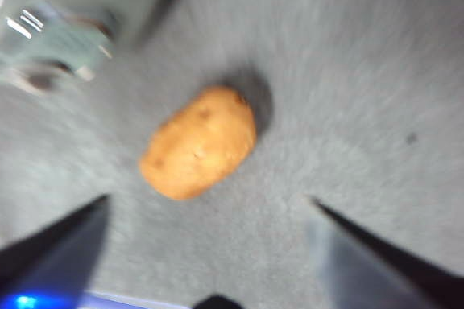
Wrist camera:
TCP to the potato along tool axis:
10 cm
